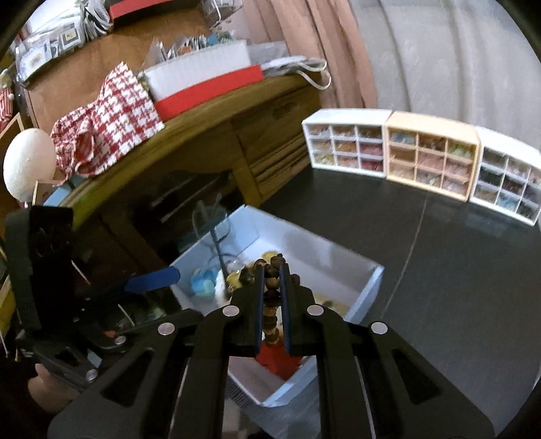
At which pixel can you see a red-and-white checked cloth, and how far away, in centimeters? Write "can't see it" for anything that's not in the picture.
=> (112, 111), 21.3cm
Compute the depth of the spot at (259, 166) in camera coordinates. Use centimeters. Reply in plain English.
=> I'd say 56.2cm.
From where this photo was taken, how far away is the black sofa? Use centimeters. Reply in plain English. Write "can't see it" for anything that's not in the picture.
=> can't see it
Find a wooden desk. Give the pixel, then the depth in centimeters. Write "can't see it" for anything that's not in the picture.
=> (210, 135), 43.3cm
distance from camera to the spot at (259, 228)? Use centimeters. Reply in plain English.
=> Around 32.7cm.
